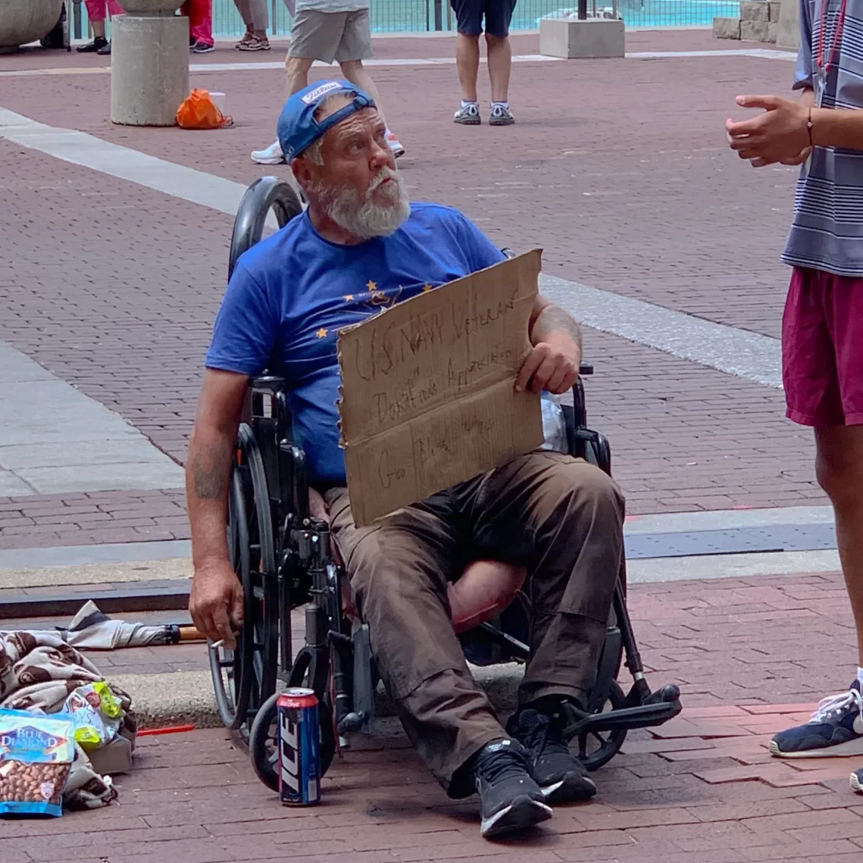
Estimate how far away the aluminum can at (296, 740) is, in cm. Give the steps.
Opposite edges: (297, 687), (300, 806)
True size ≈ 21.6 cm
Apparent size = √((300 − 297)² + (806 − 687)²) = 119 px
Focal length ≈ 2830 px
Depth = focal length × true size / apparent size = 2830 × 21.6 / 119 = 513.7 cm
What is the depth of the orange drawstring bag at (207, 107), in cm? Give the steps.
Opposite edges: (175, 119), (233, 119)
True size ≈ 37.4 cm
Apparent size = 233 − 175 = 58 px
Depth = focal length × true size / apparent size = 2830 × 37.4 / 58 = 1824.9 cm
